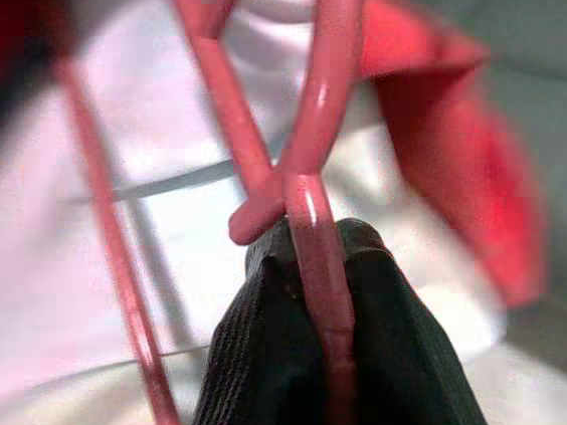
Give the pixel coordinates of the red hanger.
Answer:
[297,144]

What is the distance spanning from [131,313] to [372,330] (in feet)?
0.263

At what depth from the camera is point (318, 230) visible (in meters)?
0.064

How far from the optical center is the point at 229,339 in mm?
62

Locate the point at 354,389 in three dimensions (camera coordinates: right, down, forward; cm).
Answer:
(1.1, 2.7, 6.2)

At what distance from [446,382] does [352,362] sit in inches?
0.54

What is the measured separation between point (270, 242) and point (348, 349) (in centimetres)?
2.3

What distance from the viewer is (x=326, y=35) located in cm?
6.0

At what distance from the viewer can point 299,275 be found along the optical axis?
0.067m

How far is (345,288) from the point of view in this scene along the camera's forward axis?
6.5 centimetres

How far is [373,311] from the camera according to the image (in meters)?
0.062

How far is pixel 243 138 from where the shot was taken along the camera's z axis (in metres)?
0.075

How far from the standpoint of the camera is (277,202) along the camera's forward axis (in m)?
0.071

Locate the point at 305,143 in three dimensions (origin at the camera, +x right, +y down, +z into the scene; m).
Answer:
(0.003, -0.011, 0.062)
